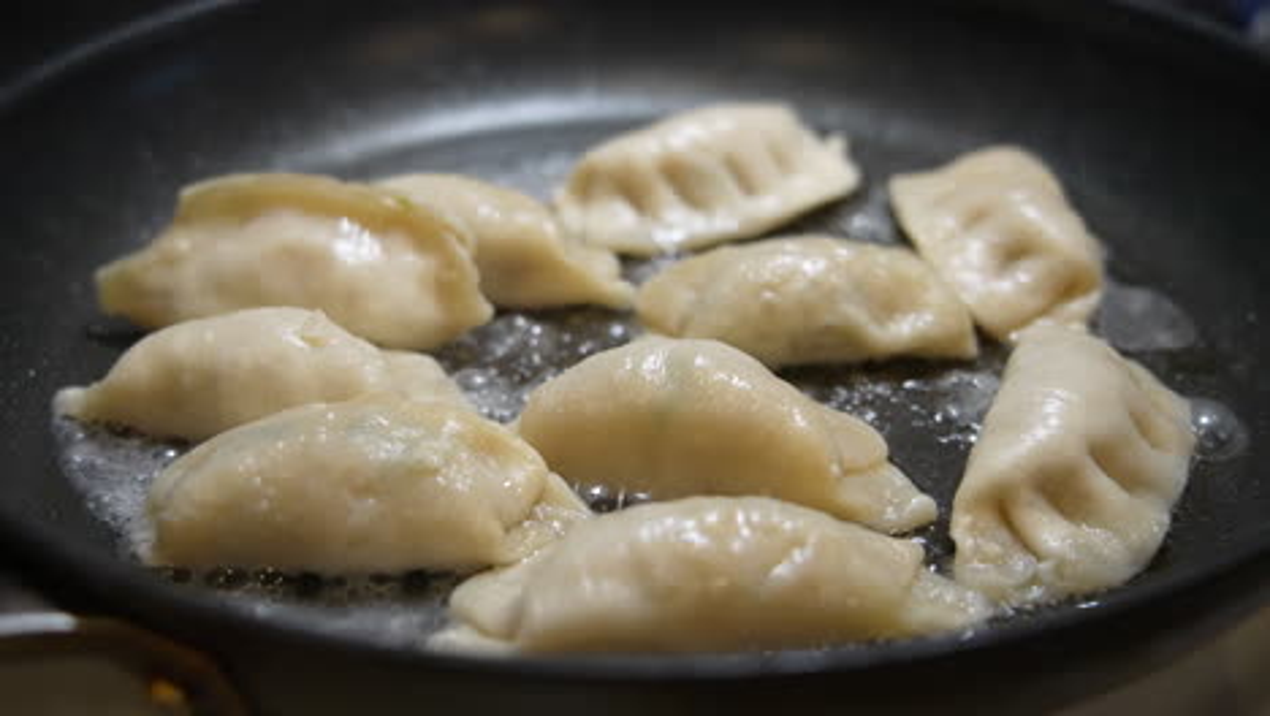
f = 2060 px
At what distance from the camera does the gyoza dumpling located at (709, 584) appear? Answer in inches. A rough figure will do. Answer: 13 inches
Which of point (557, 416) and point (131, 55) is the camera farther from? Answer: point (131, 55)
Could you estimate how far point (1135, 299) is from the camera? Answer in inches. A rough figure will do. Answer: 17 inches
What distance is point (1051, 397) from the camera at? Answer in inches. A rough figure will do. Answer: 15 inches
